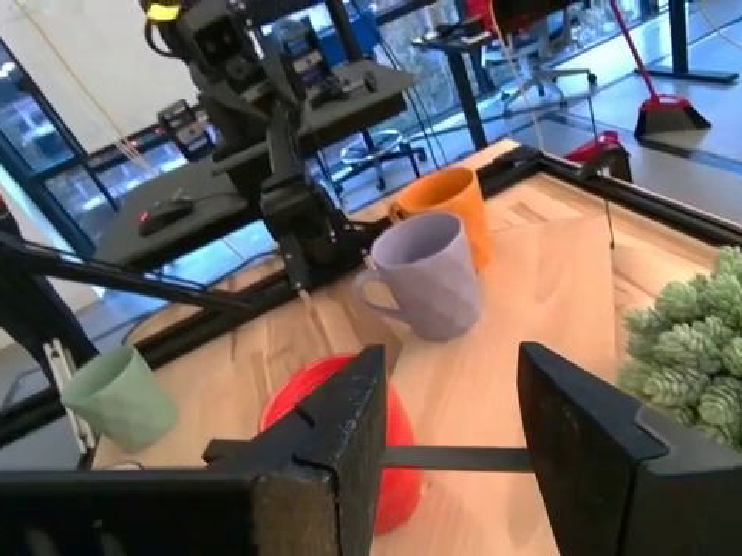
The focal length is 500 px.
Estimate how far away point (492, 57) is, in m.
3.40
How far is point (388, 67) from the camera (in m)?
1.11
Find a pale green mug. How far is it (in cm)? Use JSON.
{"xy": [115, 396], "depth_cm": 53.5}
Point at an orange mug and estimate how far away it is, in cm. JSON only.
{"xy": [432, 190], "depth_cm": 56.6}
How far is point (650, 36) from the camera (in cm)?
350.5
